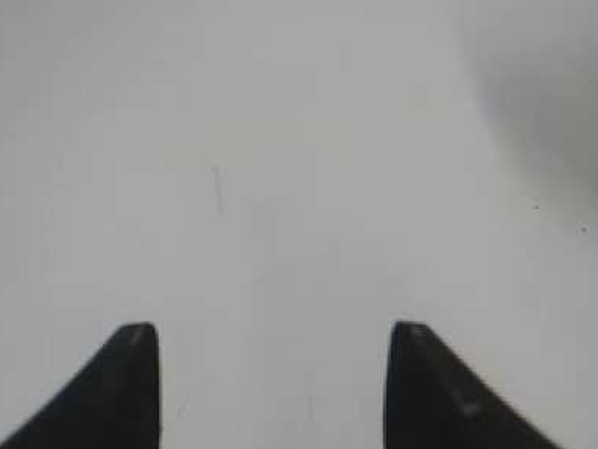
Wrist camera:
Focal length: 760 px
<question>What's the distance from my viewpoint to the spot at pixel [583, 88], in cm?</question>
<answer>52.6</answer>
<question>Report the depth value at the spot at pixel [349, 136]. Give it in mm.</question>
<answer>499</answer>
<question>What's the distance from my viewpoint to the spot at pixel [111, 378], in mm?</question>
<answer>97</answer>
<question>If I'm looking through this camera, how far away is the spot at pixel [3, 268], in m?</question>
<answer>0.435</answer>
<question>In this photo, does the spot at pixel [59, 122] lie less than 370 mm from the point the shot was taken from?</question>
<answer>No</answer>
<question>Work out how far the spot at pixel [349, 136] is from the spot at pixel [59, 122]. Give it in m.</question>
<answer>0.197</answer>
